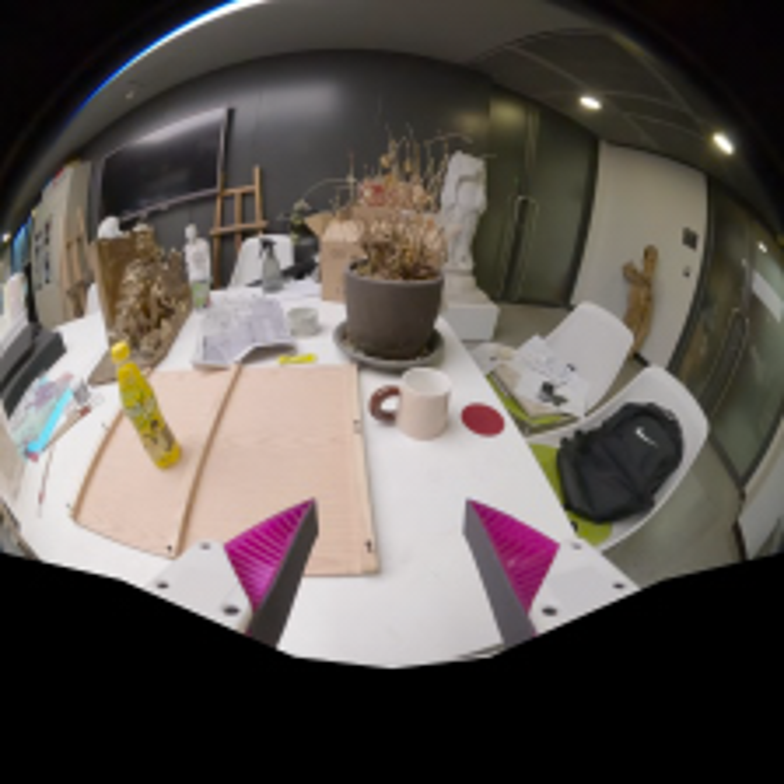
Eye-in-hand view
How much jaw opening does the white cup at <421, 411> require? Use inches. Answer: about 4.2 in
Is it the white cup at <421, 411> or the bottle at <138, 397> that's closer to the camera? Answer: the bottle
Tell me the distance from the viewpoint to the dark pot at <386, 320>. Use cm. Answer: about 62.7 cm
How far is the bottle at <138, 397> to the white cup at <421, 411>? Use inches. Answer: about 17.8 in
